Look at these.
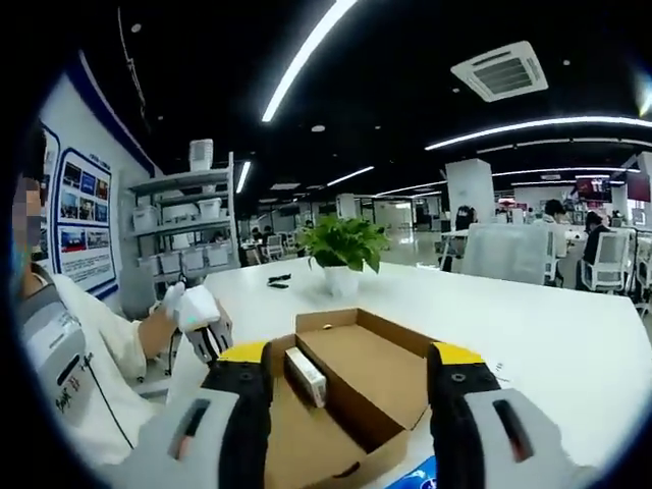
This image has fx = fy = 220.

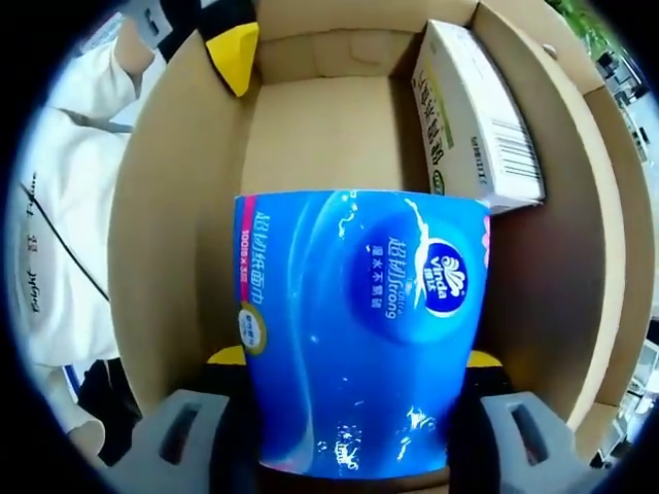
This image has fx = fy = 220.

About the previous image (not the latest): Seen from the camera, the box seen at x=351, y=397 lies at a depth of 0.8 feet.
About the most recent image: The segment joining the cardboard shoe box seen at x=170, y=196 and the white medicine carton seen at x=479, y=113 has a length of 0.4 feet.
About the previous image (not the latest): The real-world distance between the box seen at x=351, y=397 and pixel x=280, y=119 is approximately 10.9 feet.
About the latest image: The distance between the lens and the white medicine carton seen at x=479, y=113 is 0.2 feet.
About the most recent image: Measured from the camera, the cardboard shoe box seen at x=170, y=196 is 0.2 feet away.
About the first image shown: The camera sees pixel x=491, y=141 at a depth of 10.6 feet.
